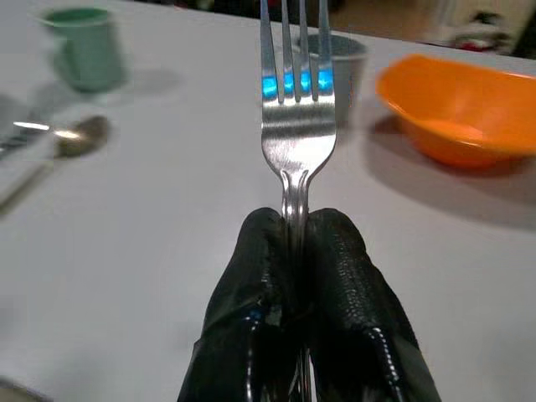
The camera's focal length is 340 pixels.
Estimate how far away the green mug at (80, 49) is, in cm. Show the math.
Real span ≈ 7.3 cm
Opposite edges: (51, 56), (116, 41)
Apparent span = √((116 − 51)² + (56 − 41)²) = 67 px
Depth = focal length × real span ÷ apparent span = 340 × 7.3 ÷ 67 = 37.0 cm
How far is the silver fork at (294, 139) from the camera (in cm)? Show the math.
Real span ≈ 2.5 cm
Opposite edges: (261, 140), (335, 139)
Apparent span = √((335 − 261)² + (140 − 139)²) = 74 px
Depth = focal length × real span ÷ apparent span = 340 × 2.5 ÷ 74 = 11.5 cm
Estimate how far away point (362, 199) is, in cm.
28.7
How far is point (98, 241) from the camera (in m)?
0.245
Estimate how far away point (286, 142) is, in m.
0.113
